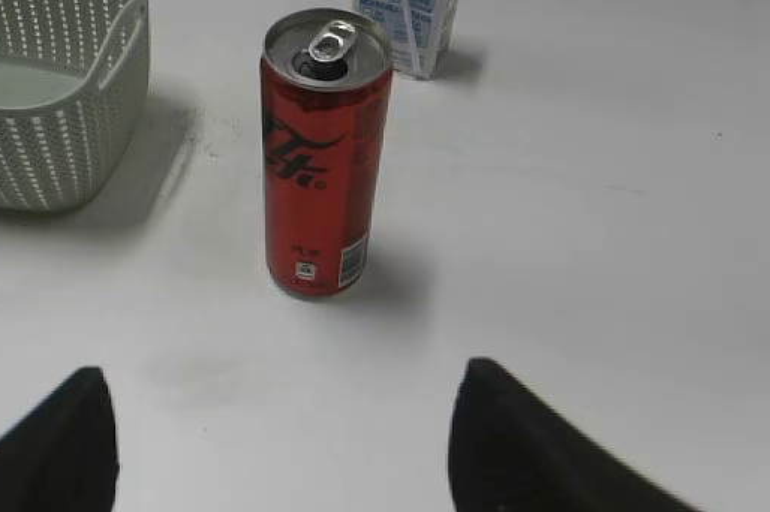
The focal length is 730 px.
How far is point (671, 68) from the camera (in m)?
0.518
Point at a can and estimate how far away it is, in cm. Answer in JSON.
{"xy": [325, 62], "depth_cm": 28.8}
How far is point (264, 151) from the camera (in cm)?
32.8
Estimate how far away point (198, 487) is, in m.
0.330
